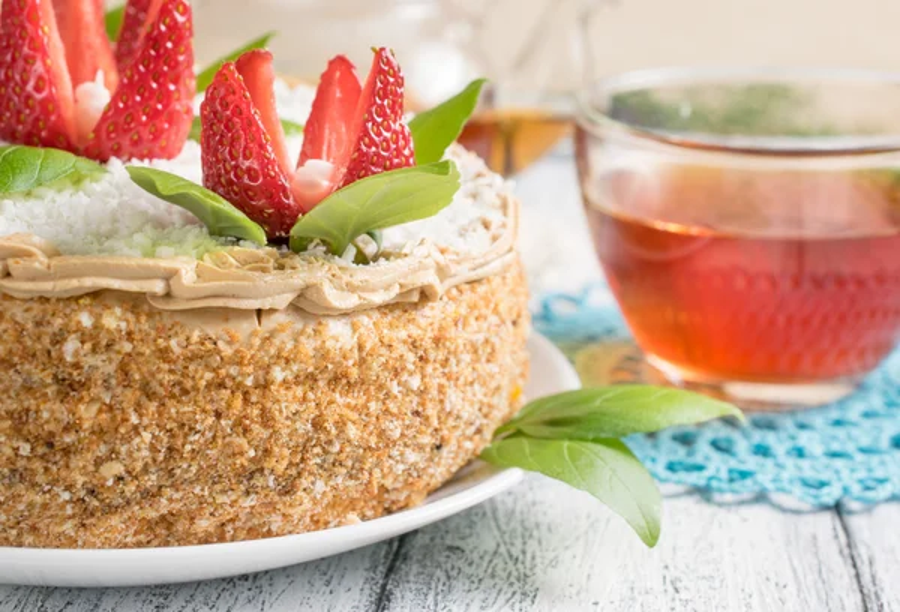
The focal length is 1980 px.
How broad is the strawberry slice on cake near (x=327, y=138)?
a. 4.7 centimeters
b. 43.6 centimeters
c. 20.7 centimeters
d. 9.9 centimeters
a
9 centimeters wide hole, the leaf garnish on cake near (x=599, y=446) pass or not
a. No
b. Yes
b
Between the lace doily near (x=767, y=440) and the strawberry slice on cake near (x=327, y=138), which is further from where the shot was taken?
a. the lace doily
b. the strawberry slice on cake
a
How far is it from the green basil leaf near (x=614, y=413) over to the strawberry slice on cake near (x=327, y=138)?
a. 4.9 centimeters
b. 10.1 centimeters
b
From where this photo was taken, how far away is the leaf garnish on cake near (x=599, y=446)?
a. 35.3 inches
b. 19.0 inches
b
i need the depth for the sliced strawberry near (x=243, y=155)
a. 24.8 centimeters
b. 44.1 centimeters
b
